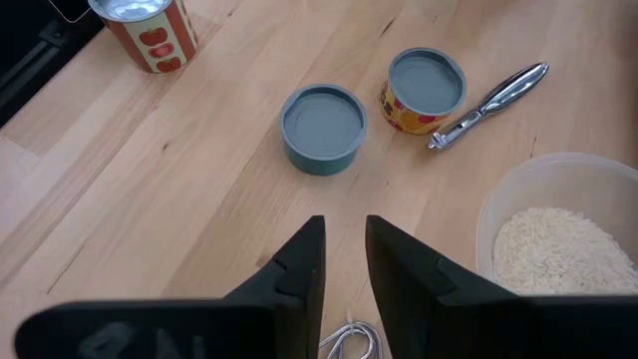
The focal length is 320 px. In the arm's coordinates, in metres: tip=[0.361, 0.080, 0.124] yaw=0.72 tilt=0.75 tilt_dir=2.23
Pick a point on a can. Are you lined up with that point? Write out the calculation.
Can: at (424, 88)
Where the gripper would land, going straight down: (321, 275)
Error right in the picture ≈ 0.080 m
Error up in the picture ≈ 0.141 m
Picture right, in the arm's axes = (cos(yaw), sin(yaw)) = (cos(0.72), sin(0.72)) = (0.752, 0.659)
Picture up, in the arm's axes = (-sin(yaw), cos(yaw)) = (-0.659, 0.752)
Move = error right × picture right + error up × picture up = 0.080 × (0.752, 0.659) + 0.141 × (-0.659, 0.752) = (-0.033, 0.159) m
Target = tip + move = (0.361, 0.080) + (-0.033, 0.159) = (0.328, 0.239) m
Length of the move = √((-0.033)² + 0.159²) = 0.162 m
Lined up (within 0.02 m)? 0.162 ≥ 0.02, so no
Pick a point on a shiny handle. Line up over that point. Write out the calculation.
Shiny handle: at (505, 94)
Where the gripper would land, going straight down: (321, 275)
Error right in the picture ≈ 0.165 m
Error up in the picture ≈ 0.156 m
Picture right, in the arm's axes = (cos(yaw), sin(yaw)) = (cos(0.72), sin(0.72)) = (0.752, 0.659)
Picture up, in the arm's axes = (-sin(yaw), cos(yaw)) = (-0.659, 0.752)
Move = error right × picture right + error up × picture up = 0.165 × (0.752, 0.659) + 0.156 × (-0.659, 0.752) = (0.021, 0.226) m
Target = tip + move = (0.361, 0.080) + (0.021, 0.226) = (0.382, 0.306) m
Length of the move = √(0.021² + 0.226²) = 0.227 m
Lined up already (within 0.02 m)? 0.227 ≥ 0.02, so no
